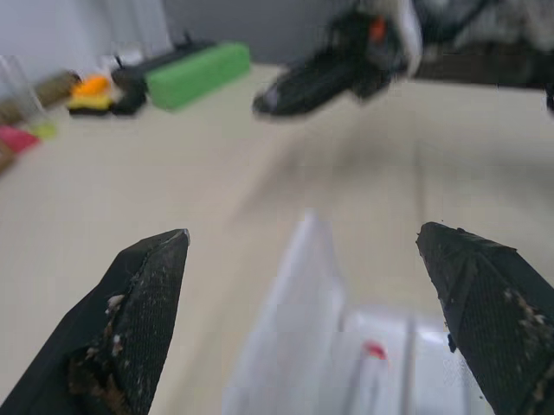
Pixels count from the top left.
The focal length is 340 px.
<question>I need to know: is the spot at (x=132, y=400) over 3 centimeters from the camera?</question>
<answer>Yep</answer>
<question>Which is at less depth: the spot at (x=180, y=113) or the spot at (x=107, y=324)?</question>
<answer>spot at (x=107, y=324)</answer>
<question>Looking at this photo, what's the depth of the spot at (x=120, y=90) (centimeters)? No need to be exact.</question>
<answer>60</answer>
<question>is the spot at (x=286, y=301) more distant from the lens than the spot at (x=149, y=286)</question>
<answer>Yep</answer>
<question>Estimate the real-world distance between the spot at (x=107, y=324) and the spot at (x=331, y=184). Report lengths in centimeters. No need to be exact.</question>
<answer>32</answer>
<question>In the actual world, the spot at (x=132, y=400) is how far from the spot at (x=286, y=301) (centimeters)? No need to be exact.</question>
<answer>12</answer>
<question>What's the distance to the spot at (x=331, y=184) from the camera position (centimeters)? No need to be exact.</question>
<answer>37</answer>
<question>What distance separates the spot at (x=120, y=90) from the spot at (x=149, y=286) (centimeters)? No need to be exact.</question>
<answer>62</answer>
